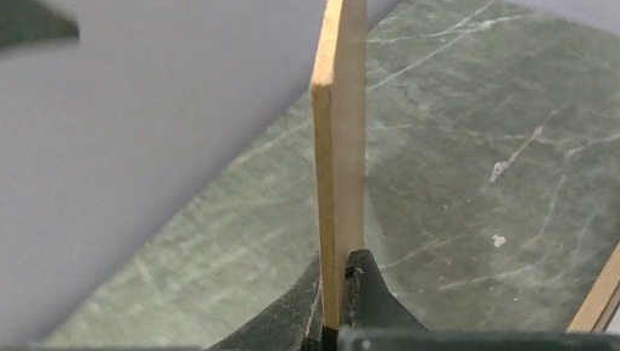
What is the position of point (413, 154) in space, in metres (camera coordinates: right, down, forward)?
(0.111, -0.023, 0.556)

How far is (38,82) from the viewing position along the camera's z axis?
507 mm

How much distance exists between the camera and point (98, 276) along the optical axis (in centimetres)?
64.4

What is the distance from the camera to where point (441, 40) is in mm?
640

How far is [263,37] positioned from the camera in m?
0.633

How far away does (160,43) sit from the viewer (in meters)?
0.561

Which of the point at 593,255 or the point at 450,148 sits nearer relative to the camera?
the point at 593,255

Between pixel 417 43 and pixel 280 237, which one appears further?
pixel 417 43

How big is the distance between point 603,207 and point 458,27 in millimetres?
301

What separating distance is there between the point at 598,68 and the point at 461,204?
21.0 cm

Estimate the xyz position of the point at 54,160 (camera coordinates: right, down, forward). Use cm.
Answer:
(-25.0, -1.4, 55.0)

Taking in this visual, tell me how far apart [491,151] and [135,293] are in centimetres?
41.1

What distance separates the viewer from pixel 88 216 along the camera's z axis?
60.0 centimetres

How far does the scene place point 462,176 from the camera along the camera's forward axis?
1.696 feet

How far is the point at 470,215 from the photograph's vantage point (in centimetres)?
48.7

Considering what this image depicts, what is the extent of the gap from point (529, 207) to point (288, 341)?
1.438 ft

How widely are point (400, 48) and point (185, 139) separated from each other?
0.283 m

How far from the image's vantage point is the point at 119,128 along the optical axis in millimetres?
576

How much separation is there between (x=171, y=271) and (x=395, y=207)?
0.258m

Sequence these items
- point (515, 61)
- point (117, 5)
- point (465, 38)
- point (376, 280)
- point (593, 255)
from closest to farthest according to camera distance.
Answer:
1. point (376, 280)
2. point (593, 255)
3. point (117, 5)
4. point (515, 61)
5. point (465, 38)

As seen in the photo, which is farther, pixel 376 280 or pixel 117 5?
pixel 117 5

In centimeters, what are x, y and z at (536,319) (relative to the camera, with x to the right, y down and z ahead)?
(18.5, 11.8, 40.9)

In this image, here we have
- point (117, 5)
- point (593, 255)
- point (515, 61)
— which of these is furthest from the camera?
point (515, 61)
